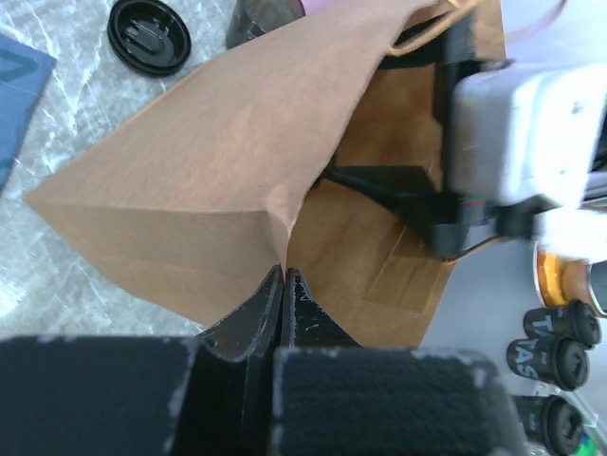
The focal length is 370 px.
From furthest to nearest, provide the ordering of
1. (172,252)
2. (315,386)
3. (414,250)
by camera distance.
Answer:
1. (414,250)
2. (172,252)
3. (315,386)

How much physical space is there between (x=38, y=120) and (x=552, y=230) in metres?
0.451

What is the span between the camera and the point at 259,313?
0.095 metres

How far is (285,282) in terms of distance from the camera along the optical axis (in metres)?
0.124

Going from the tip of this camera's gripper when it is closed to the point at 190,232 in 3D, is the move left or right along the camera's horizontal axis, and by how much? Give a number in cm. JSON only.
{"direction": "left", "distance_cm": 4.4}

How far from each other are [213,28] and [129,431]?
567 mm

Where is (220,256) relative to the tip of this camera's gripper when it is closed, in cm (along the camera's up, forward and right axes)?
(0.6, 1.7, -3.1)

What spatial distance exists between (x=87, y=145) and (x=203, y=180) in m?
0.311

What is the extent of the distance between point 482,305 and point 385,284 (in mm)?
522

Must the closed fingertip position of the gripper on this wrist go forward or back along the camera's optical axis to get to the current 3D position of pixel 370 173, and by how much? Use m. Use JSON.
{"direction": "forward", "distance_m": 0.083}

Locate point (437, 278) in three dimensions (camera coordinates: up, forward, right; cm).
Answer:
(-2.9, 22.5, 8.2)

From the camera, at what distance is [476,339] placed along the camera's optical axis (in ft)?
2.124

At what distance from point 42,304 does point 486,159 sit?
395 mm

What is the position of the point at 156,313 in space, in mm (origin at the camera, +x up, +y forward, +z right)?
(-89, 400, -158)

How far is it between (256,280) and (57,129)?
13.71 inches

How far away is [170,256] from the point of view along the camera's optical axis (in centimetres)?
19.7

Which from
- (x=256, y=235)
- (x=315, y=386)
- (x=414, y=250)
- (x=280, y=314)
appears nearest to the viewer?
(x=315, y=386)

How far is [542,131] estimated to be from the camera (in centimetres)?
11.2

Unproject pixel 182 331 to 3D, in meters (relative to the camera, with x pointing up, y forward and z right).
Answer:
(-0.111, 0.410, -0.132)

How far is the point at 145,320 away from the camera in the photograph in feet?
1.289

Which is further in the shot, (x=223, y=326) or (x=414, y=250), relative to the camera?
(x=414, y=250)

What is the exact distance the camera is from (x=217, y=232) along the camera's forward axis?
15.3 centimetres

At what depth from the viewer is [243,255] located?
0.507ft

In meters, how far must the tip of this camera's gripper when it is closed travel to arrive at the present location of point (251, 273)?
0.019

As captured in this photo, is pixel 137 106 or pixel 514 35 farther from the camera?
pixel 514 35

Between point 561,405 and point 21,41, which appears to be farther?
point 561,405

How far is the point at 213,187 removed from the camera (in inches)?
6.03
